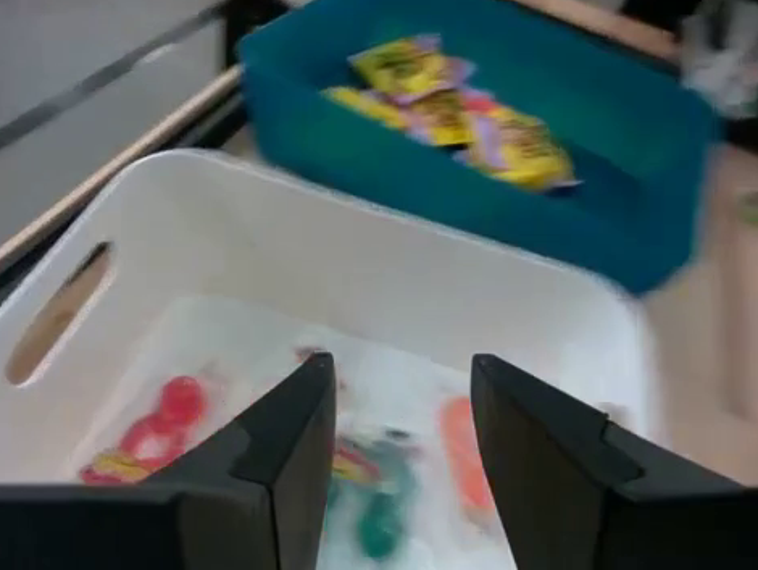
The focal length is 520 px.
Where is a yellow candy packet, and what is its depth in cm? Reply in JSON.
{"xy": [402, 67], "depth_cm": 38.2}
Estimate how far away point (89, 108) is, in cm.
165.3
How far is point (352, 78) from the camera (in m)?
0.40
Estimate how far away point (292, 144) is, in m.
0.30
